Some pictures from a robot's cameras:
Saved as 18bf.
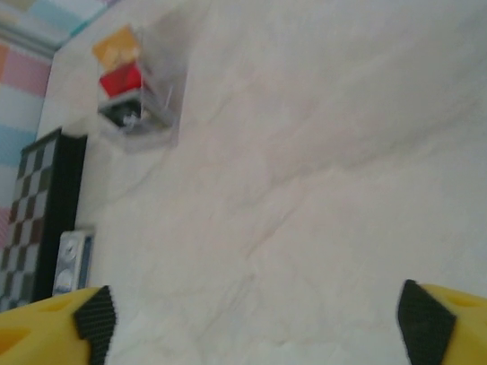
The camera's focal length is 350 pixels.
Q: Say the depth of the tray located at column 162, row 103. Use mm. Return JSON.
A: {"answer_mm": 403}
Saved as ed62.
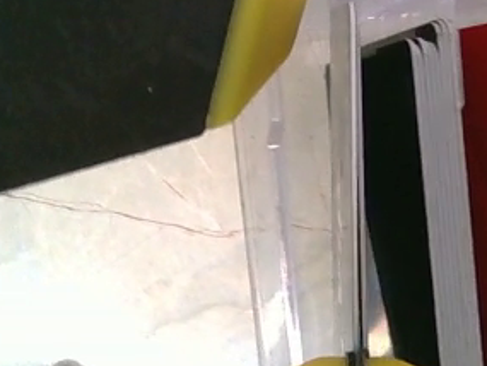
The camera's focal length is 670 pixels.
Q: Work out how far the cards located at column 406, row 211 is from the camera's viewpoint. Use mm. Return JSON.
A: {"answer_mm": 115}
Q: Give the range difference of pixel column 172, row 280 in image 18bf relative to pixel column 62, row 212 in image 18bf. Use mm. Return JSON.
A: {"answer_mm": -169}
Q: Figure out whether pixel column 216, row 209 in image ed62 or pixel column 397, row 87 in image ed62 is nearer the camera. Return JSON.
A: {"answer": "pixel column 397, row 87 in image ed62"}
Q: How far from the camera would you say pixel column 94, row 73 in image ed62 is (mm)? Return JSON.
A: {"answer_mm": 78}
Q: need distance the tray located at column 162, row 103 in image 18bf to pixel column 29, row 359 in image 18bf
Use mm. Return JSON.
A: {"answer_mm": 366}
